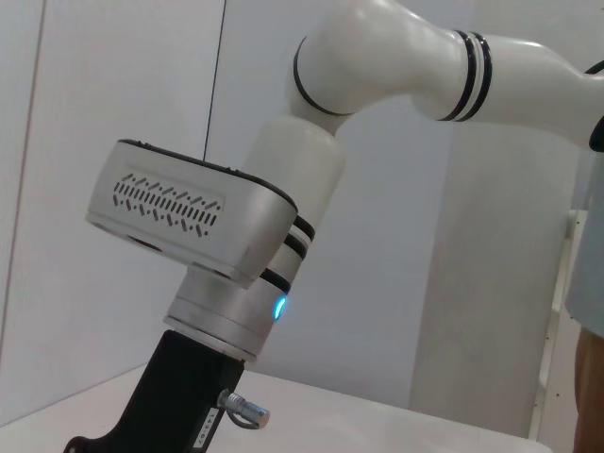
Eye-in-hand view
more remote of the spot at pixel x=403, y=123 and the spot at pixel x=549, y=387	the spot at pixel x=549, y=387
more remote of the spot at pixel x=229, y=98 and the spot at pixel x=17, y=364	the spot at pixel x=229, y=98
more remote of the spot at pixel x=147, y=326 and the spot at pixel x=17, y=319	the spot at pixel x=147, y=326
